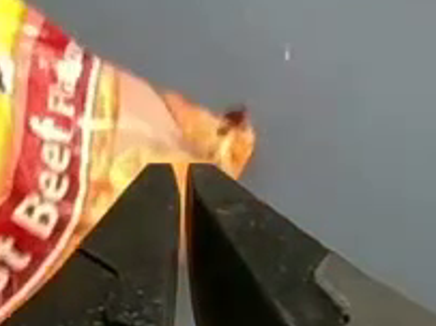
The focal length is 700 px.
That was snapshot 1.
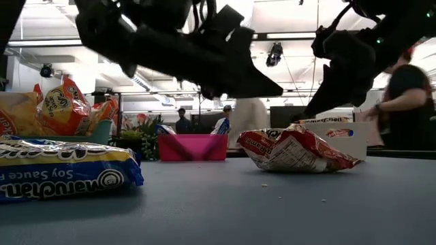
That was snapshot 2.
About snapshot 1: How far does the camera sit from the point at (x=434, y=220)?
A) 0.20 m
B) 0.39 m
A
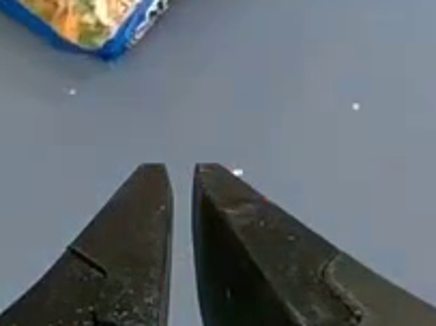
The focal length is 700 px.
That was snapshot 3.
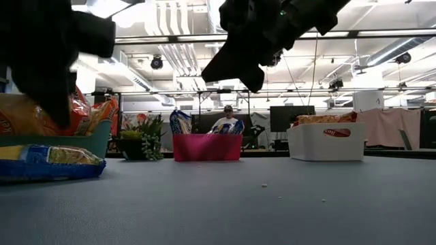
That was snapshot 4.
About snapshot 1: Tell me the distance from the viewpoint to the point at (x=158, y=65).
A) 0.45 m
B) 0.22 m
B
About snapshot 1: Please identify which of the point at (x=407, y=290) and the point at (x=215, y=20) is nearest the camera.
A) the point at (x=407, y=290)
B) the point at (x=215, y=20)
A
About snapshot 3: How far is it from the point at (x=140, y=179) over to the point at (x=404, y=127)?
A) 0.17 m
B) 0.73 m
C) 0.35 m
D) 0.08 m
A
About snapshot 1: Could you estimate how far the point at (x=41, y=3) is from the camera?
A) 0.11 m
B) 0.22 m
B
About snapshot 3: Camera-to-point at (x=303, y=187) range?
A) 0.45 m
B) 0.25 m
B
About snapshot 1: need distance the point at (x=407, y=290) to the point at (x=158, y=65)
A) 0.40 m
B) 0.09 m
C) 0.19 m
B
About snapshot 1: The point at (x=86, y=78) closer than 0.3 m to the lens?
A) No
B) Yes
B
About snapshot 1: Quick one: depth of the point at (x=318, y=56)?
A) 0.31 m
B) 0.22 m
B
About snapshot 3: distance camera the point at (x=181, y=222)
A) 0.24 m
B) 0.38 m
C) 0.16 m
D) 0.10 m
A
